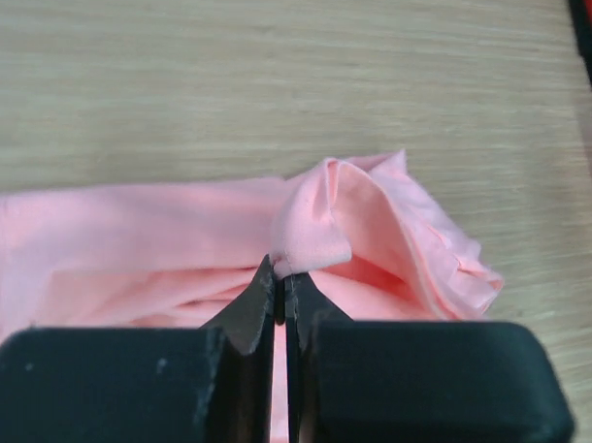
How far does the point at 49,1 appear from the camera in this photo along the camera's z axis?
301 mm

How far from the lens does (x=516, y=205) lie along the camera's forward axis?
15.56 inches

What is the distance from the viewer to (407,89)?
38.4 cm

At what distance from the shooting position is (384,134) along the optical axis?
0.366 m

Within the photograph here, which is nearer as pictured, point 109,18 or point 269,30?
point 109,18

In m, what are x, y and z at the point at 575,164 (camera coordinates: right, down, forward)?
(0.318, -0.065, 0.431)

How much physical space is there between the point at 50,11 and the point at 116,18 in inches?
1.92

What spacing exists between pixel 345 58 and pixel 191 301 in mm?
270

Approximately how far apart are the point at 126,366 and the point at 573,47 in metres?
0.609

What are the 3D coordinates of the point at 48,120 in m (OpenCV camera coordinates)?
(-0.188, -0.077, 0.284)

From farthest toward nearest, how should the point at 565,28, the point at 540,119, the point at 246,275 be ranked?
the point at 565,28 → the point at 540,119 → the point at 246,275

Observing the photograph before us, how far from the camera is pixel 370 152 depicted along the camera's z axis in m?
0.358

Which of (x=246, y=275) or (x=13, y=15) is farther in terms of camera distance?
(x=13, y=15)

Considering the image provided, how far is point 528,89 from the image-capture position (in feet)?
1.421

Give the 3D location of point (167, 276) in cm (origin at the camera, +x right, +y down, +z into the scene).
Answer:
(-8.5, 3.6, 25.0)

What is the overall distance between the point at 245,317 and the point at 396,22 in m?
0.404

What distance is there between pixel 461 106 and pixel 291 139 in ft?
0.640

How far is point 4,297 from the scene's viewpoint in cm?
23.1

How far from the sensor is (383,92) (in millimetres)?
376

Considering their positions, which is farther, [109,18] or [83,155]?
[109,18]

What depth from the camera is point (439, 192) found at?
37.1 centimetres

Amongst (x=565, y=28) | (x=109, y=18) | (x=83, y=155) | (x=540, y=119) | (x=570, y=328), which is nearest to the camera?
(x=83, y=155)
